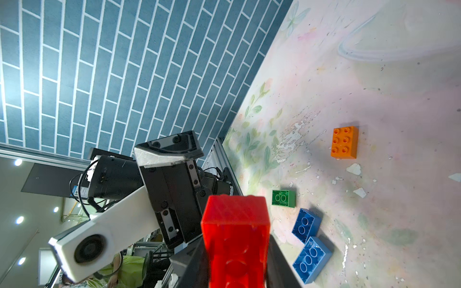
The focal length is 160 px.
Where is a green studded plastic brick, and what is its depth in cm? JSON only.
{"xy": [284, 197], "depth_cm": 35.0}
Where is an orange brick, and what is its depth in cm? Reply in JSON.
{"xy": [346, 134], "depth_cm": 27.2}
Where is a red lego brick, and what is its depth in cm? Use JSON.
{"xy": [236, 224], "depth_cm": 7.5}
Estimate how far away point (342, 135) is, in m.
0.277
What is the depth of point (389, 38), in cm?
27.2
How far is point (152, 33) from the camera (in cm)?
51.5
